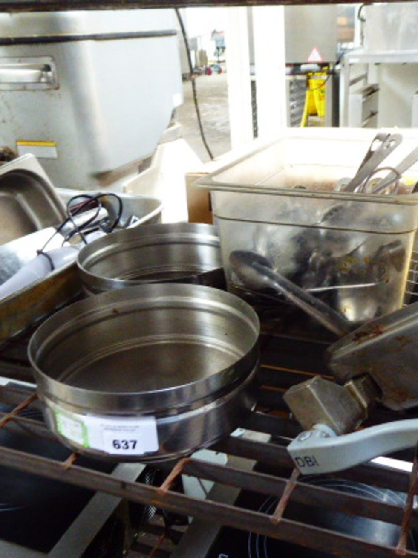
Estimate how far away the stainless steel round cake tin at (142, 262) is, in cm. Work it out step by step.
Edges: (76, 260), (221, 255)
Actual size ≈ 18.4 cm
Size in the image = √((221 - 76)² + (260 - 255)²) = 145 px
Focal length ≈ 590 px
Distance from the camera = focal length × actual size / size in the image = 590 × 18.4 / 145 = 74.9 cm
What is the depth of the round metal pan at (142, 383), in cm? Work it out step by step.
Edges: (28, 361), (259, 361)
Actual size ≈ 22.1 cm
Size in the image = 259 - 28 = 231 px
Distance from the camera = focal length × actual size / size in the image = 590 × 22.1 / 231 = 56.4 cm
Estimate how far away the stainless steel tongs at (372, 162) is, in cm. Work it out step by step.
Edges: (394, 132), (342, 190)
Actual size ≈ 9.2 cm
Size in the image = √((394 - 342)² + (190 - 132)²) = 78 px
Distance from the camera = focal length × actual size / size in the image = 590 × 9.2 / 78 = 69.6 cm
